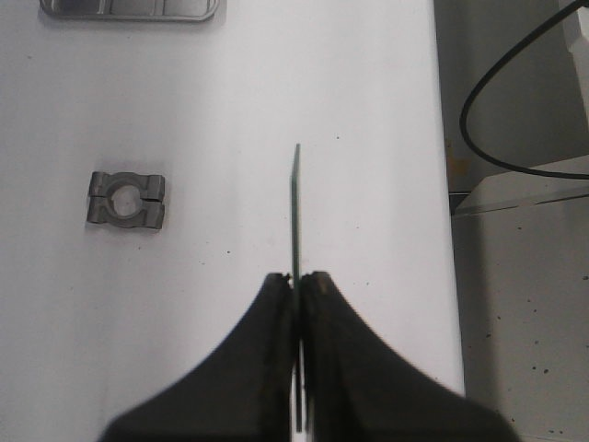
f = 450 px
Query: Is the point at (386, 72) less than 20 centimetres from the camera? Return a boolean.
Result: False
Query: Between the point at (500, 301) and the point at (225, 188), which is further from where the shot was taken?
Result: The point at (500, 301)
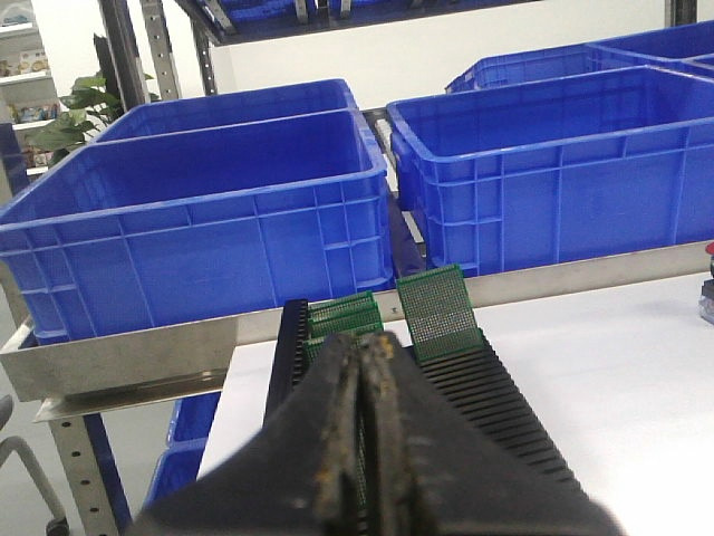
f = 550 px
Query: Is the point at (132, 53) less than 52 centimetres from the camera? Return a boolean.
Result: False
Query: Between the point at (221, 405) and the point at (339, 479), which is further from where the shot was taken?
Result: The point at (221, 405)
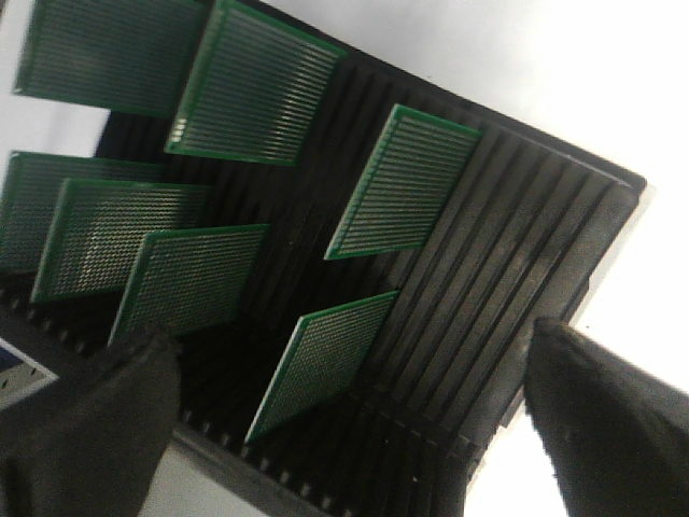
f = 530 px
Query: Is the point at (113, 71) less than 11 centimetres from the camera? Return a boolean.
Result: False
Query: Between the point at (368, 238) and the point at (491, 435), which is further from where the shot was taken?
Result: The point at (491, 435)
